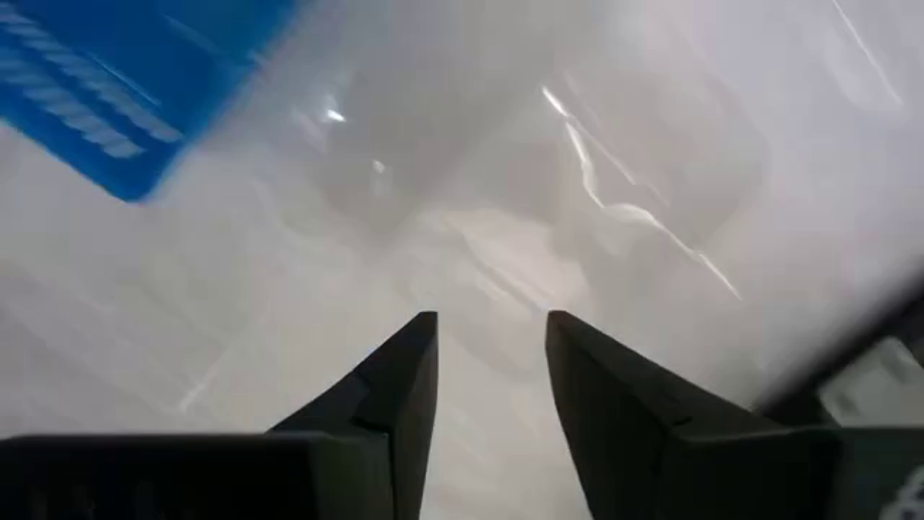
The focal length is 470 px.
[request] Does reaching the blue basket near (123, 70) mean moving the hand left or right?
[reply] left
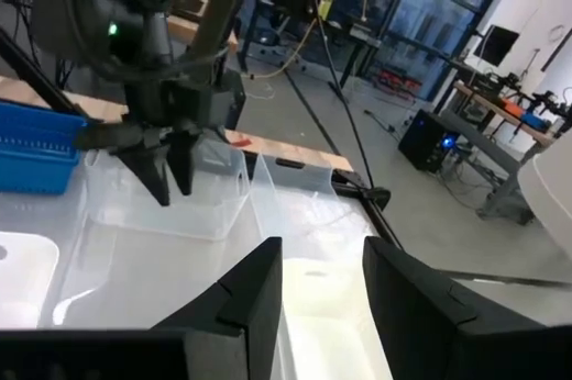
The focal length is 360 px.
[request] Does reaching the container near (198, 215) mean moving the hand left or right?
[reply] left
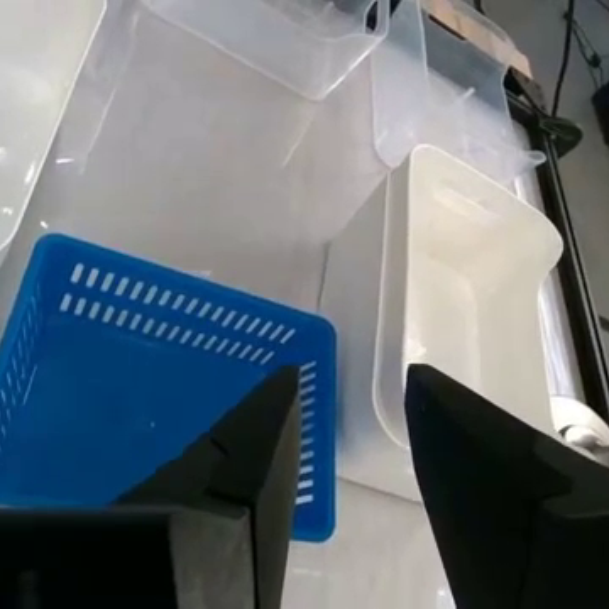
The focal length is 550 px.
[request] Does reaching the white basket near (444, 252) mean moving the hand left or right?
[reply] right
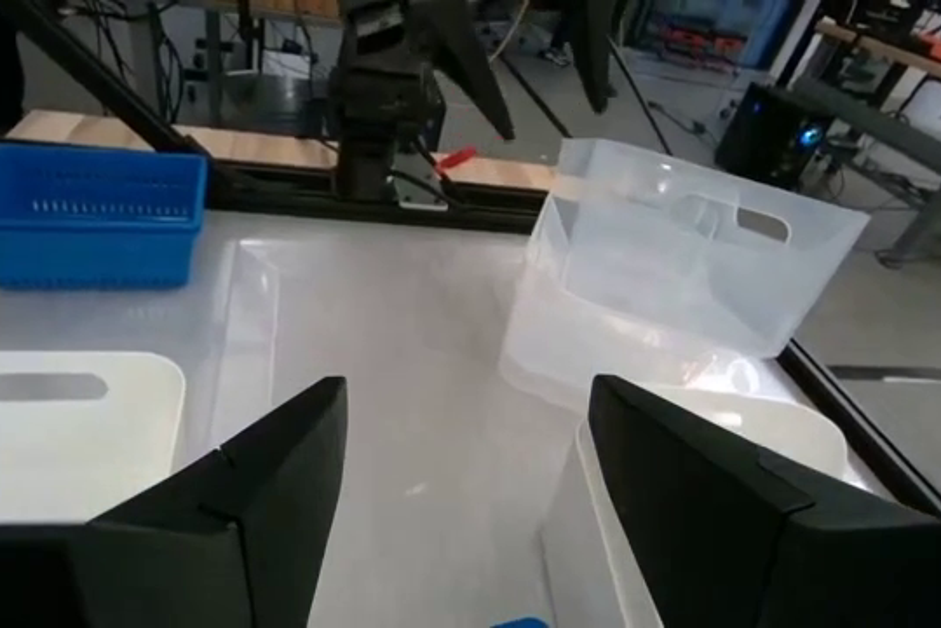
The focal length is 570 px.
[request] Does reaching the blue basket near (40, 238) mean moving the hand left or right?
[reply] left
